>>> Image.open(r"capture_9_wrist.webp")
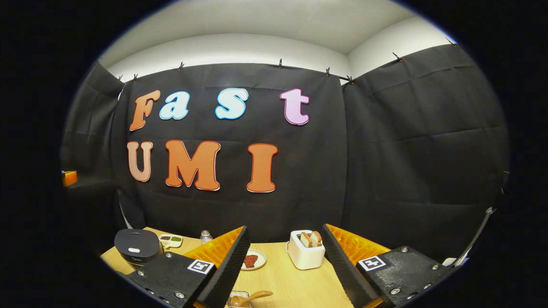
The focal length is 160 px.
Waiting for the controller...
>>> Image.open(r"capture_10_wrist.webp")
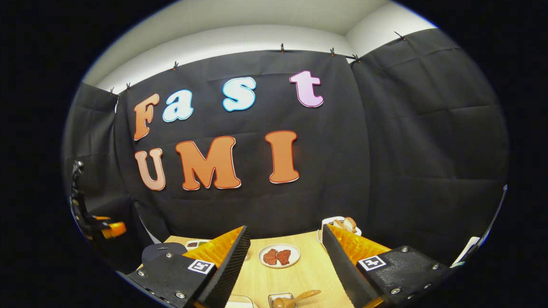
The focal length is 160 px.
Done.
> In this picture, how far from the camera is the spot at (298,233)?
roughly 825 mm
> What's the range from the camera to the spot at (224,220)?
roughly 794 mm
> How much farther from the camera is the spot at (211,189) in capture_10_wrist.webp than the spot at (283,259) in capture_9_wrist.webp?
199 mm
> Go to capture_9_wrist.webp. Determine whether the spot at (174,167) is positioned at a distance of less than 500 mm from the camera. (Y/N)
N
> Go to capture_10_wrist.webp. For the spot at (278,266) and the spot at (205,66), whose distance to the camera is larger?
the spot at (205,66)
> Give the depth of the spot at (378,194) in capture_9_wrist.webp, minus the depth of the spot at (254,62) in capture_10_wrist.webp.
-114 mm
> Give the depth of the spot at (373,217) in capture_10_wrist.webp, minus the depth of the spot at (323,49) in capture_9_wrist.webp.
-742 mm
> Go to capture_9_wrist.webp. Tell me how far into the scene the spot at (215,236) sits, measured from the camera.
roughly 785 mm
